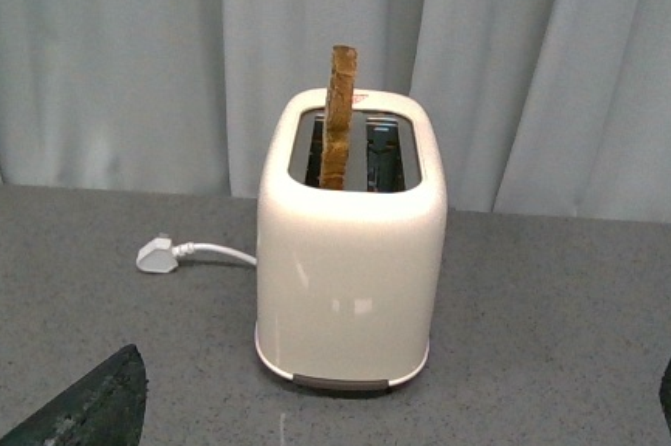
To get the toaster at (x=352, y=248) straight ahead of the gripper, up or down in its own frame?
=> Shift down.
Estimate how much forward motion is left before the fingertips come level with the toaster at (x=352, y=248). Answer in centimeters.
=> 26.0 cm more.
